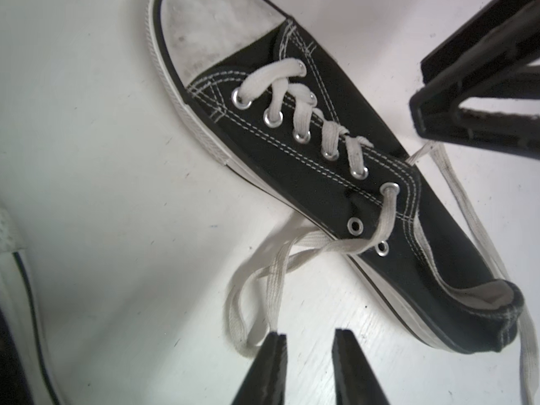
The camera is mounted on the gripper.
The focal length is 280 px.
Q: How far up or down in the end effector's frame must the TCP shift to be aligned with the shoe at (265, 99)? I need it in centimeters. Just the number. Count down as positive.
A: -6.1
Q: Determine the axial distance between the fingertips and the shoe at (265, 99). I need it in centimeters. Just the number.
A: 7.8
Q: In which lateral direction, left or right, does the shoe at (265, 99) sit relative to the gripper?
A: left
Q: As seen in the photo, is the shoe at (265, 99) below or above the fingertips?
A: above
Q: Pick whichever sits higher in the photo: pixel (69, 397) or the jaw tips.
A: the jaw tips
